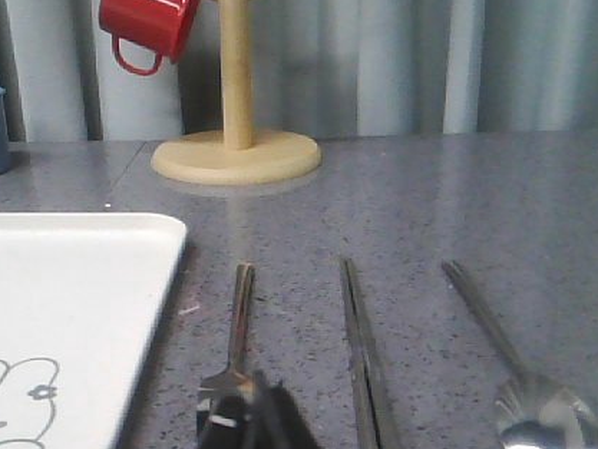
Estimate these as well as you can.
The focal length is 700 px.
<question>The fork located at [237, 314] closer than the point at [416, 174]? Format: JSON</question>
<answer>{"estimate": true}</answer>
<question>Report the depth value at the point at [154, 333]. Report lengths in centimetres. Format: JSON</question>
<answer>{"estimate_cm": 33.7}</answer>
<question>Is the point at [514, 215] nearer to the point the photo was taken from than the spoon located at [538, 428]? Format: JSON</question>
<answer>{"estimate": false}</answer>
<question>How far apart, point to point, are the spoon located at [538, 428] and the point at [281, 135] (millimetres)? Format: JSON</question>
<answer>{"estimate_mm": 437}</answer>
